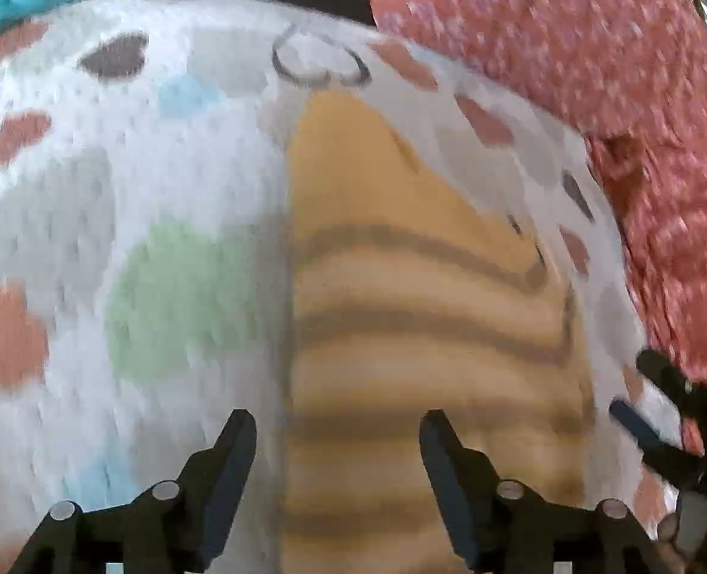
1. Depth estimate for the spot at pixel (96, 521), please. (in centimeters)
about 6 centimeters
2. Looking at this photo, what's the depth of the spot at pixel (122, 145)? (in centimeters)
about 21 centimeters
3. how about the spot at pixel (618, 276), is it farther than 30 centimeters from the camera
yes
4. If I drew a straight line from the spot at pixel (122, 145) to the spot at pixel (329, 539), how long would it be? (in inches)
about 11 inches
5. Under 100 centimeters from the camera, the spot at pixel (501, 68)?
yes
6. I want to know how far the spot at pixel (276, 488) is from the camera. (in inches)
about 6 inches
